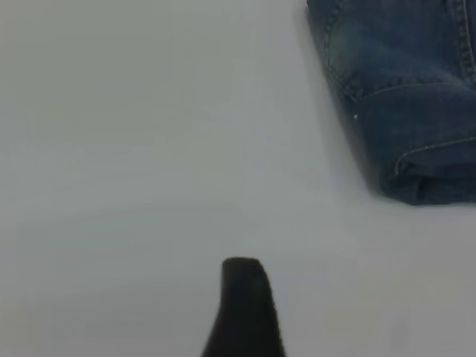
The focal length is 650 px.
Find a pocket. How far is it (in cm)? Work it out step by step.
Position in the image: (398, 38)
Edge pixels: (325, 52), (470, 38)
Size in the image = √((470 − 325)² + (52 − 38)²) = 146 px
Physical size ≈ 12.5 cm
Distance from the camera = focal length × physical size ÷ size in the image = 650 × 12.5 ÷ 146 = 55.7 cm
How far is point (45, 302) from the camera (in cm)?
46.4
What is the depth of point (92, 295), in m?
0.47
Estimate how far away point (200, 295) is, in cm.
46.6
